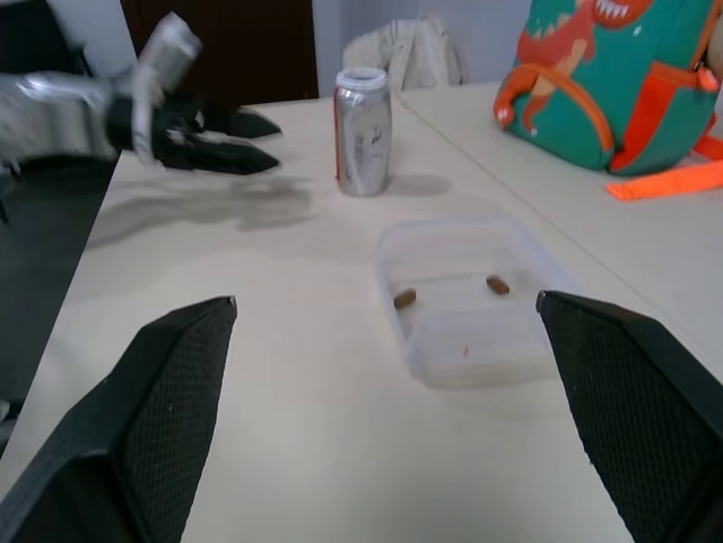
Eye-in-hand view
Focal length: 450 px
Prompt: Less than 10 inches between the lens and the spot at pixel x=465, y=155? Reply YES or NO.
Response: NO.

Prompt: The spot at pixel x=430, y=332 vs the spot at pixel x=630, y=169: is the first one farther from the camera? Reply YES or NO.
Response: NO.

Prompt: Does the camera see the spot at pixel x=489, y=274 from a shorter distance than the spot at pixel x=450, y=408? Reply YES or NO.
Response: NO.

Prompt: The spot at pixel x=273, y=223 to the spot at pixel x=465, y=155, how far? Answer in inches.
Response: 10.4

